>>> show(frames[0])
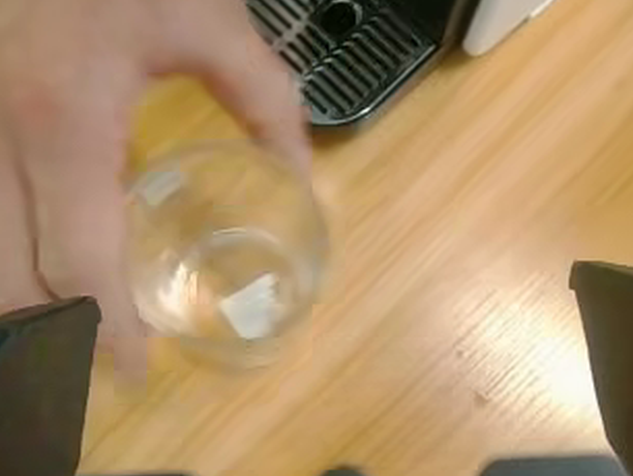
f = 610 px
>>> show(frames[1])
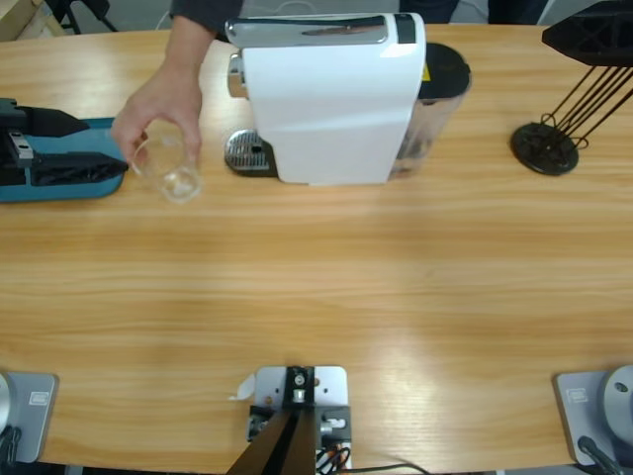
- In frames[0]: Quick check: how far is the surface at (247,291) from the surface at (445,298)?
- Approx. 93 millimeters
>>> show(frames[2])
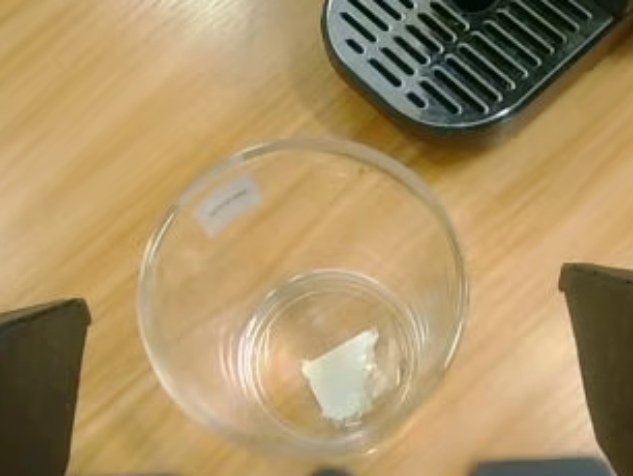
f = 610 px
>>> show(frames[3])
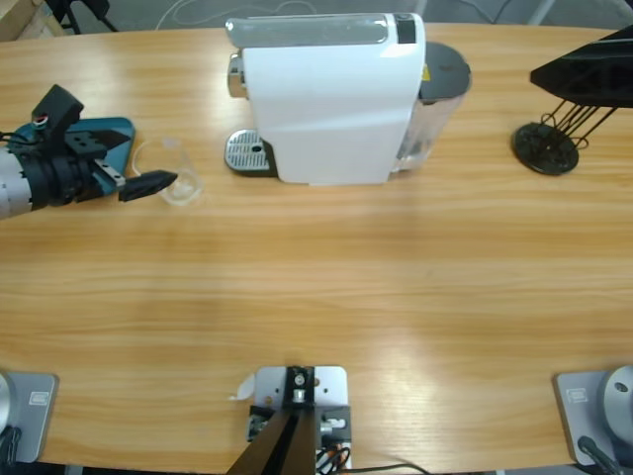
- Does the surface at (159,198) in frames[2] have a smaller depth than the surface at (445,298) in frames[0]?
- Yes
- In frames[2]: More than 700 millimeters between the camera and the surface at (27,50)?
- No
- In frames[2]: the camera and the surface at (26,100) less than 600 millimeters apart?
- Yes
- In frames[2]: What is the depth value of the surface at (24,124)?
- Approx. 261 millimeters
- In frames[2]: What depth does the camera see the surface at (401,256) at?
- Approx. 218 millimeters
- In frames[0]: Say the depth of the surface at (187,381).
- Approx. 270 millimeters
